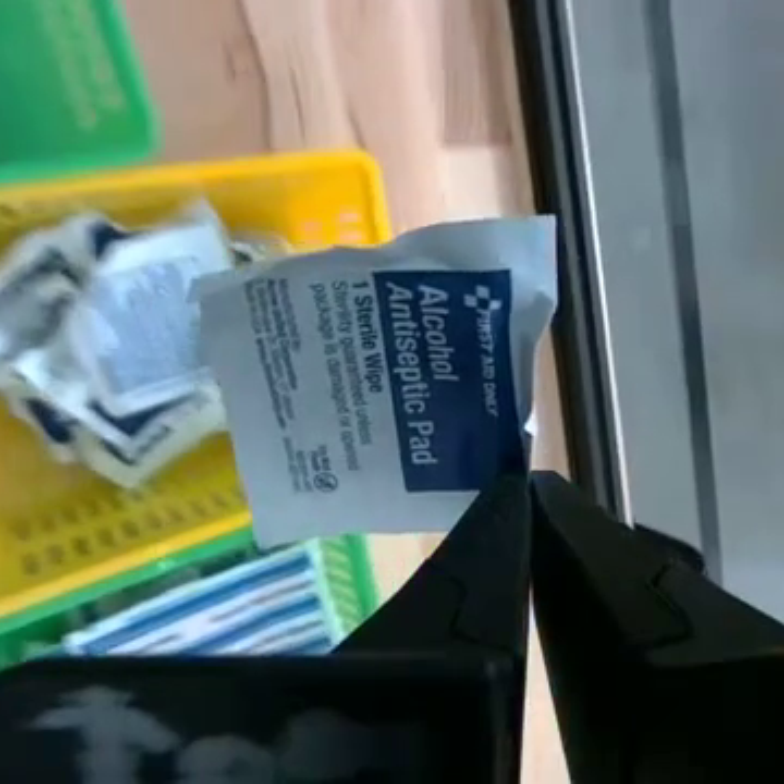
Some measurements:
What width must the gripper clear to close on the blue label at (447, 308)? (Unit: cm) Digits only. 1.8
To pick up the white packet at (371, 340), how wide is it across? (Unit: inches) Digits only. 1.9
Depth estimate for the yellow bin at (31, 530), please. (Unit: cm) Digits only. 23.0
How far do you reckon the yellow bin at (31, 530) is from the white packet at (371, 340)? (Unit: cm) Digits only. 18.7
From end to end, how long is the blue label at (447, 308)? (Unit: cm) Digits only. 3.4
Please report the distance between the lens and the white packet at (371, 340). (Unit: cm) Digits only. 10.6
